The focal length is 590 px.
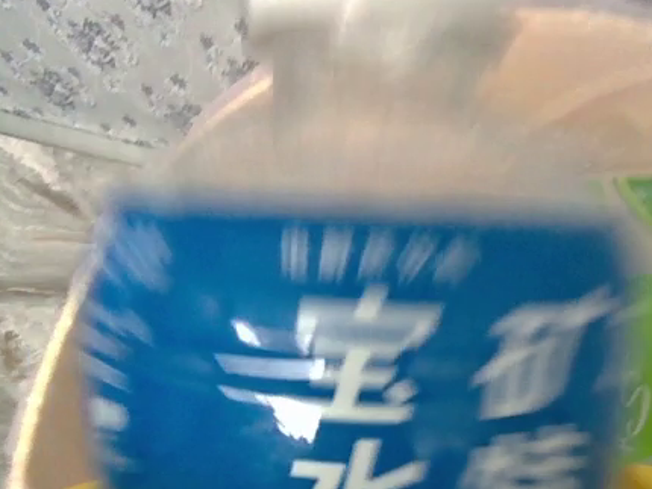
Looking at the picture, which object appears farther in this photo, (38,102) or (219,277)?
(38,102)

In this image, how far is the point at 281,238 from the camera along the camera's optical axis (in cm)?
9.0

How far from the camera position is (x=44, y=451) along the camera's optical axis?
5.61 inches

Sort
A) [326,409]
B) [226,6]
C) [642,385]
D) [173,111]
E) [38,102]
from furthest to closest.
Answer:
[38,102] → [173,111] → [226,6] → [642,385] → [326,409]

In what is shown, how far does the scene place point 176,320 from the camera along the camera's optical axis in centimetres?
8.9

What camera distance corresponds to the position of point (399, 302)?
8.6 centimetres

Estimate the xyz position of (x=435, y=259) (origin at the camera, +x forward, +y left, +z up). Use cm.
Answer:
(8.9, -1.7, -0.2)

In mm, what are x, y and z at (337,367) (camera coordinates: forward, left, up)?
(83, -2, -17)

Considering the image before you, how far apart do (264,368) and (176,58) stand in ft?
1.273

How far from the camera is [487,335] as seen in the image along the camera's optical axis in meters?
0.086

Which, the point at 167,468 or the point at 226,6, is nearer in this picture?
the point at 167,468

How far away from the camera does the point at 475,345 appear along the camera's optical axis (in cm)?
8.6

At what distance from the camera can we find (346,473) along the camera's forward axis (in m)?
0.079

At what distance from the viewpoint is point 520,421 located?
3.33 inches

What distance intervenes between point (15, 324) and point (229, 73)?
0.241m

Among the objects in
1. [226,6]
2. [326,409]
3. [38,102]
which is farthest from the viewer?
[38,102]

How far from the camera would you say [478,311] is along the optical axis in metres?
0.087

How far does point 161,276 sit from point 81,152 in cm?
47.2

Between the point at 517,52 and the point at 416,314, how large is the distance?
0.135 meters

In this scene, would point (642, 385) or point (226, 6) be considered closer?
point (642, 385)

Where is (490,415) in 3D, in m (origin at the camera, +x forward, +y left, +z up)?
(0.083, -0.024, -0.025)

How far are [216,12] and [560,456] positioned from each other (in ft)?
1.186

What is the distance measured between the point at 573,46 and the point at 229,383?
0.162 metres
